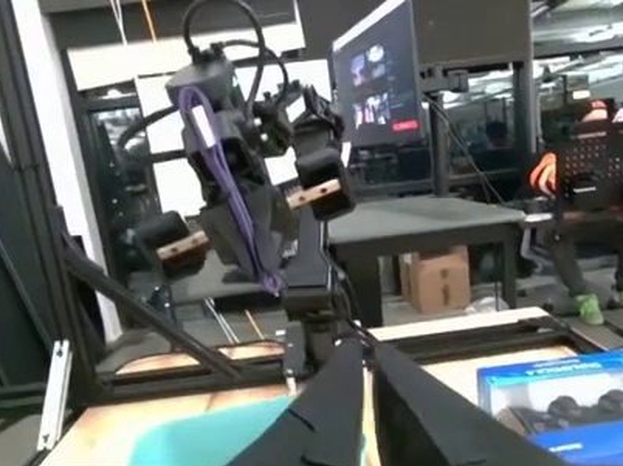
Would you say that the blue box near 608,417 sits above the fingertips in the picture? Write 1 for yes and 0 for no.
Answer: 0
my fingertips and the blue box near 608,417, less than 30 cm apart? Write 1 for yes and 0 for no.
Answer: 0
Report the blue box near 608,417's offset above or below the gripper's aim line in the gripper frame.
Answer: down 22.3 cm
